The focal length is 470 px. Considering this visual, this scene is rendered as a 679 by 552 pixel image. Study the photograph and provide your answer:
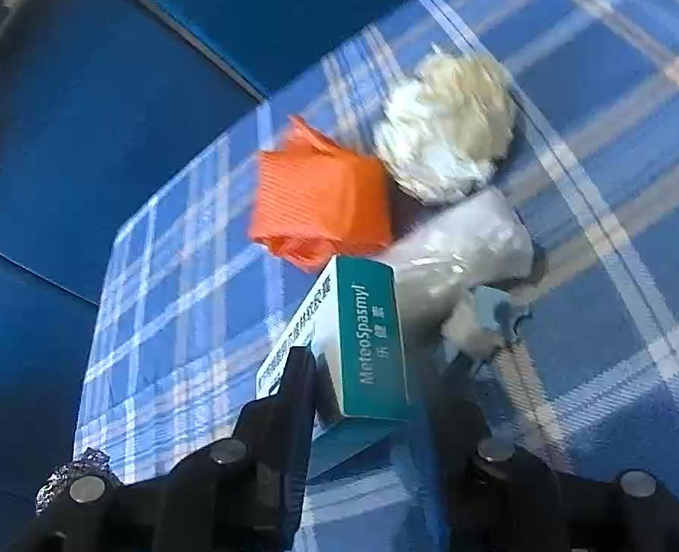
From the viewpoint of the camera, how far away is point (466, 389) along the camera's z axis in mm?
155

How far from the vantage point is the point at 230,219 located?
0.310 m

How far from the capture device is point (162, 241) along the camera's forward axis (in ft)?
1.230

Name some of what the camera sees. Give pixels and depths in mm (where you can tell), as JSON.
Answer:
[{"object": "crumpled orange bag", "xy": [323, 198], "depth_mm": 179}, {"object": "crumpled white paper ball", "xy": [446, 129], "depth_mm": 154}, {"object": "clear plastic wrapper", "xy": [465, 259]}]

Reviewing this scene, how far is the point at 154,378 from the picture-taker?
0.293m

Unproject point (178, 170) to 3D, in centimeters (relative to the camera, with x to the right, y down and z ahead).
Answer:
(-20.6, -13.2, 56.2)

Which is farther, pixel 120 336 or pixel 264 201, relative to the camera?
pixel 120 336

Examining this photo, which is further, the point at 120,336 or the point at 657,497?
the point at 120,336

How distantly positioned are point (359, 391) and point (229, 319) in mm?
168

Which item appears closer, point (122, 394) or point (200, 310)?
point (200, 310)

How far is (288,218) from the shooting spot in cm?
19.0

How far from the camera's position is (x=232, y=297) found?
10.62 inches

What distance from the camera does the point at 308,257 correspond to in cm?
20.9

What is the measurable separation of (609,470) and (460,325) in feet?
0.219

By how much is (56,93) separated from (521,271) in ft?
1.721

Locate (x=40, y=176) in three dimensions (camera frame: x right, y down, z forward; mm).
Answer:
(-369, -115, 484)

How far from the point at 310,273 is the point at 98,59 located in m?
0.410

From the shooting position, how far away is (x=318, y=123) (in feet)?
0.950
